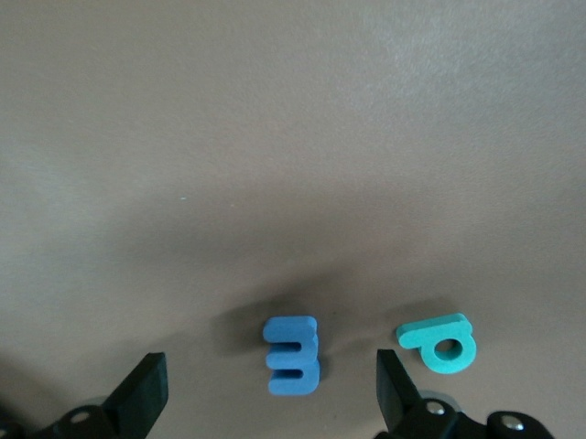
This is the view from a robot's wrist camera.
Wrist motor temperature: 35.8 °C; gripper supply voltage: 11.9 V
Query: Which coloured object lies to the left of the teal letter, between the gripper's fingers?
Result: The blue letter
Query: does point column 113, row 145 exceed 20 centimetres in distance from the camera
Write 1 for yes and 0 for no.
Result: 0
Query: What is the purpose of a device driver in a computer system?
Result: A device driver allows the operating system to communicate with a hardware device.
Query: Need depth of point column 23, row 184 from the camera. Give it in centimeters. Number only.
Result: 16.1
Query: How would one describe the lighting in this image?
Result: Rather dim, with soft shadows
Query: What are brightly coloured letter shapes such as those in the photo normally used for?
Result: They are normally used to help children learn letters and spelling.
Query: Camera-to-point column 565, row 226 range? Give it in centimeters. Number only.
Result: 14.6
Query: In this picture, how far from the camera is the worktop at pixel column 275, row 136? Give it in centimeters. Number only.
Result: 14.8
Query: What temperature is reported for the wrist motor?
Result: The wrist motor temperature is reported as 35.8 °C.
